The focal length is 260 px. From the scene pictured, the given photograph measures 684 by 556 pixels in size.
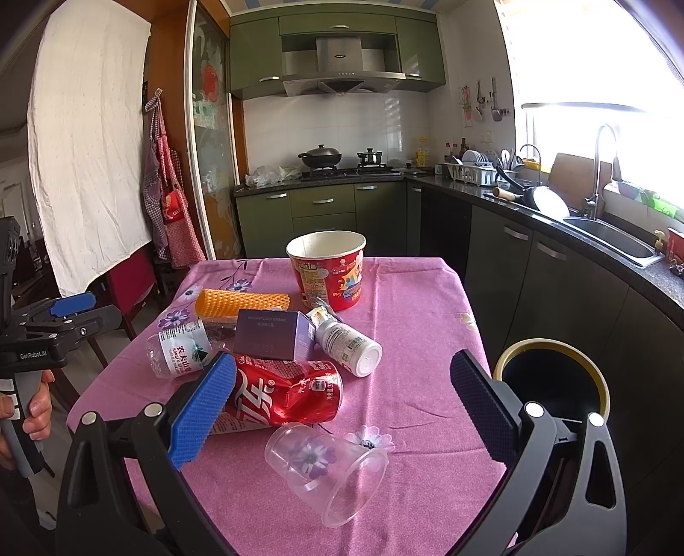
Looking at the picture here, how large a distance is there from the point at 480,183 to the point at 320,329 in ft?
4.580

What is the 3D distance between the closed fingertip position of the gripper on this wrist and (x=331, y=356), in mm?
200

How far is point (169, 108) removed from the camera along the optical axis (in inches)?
38.12

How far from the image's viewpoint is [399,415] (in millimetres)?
252

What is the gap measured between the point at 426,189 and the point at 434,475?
158.4 centimetres

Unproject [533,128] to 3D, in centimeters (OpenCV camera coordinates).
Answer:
(120.2, -95.5, 108.3)

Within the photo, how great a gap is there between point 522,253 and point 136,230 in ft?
5.540

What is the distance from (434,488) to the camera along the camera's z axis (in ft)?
0.557

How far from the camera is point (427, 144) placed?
7.088 ft

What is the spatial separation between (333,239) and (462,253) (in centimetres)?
95.3

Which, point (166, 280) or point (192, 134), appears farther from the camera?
point (166, 280)

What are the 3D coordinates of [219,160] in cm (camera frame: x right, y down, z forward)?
(-80.1, -81.4, 149.3)

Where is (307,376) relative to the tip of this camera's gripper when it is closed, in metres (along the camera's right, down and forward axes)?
(-0.030, 0.049, 0.099)

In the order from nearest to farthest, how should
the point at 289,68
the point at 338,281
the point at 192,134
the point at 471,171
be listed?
the point at 338,281, the point at 192,134, the point at 471,171, the point at 289,68

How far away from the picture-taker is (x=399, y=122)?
2.070 meters

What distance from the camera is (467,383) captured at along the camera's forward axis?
0.091 metres

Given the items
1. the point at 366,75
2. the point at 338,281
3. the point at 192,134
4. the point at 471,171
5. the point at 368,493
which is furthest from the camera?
the point at 366,75

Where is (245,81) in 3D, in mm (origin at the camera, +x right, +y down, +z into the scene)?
(-721, -1547, 1497)

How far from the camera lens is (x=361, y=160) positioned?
1.996 metres

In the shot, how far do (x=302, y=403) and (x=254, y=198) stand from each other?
1.808m

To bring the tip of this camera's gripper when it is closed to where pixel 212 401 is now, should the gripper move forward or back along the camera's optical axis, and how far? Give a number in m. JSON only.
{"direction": "back", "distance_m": 0.044}

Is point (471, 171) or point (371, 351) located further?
point (471, 171)

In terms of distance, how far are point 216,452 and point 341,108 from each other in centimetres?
246.9

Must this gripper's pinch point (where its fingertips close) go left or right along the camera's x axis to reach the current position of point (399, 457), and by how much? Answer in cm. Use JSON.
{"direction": "right", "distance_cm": 5.6}

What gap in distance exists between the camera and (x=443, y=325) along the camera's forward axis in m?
0.382

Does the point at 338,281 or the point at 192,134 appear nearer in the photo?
the point at 338,281

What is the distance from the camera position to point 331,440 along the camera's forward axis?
187mm
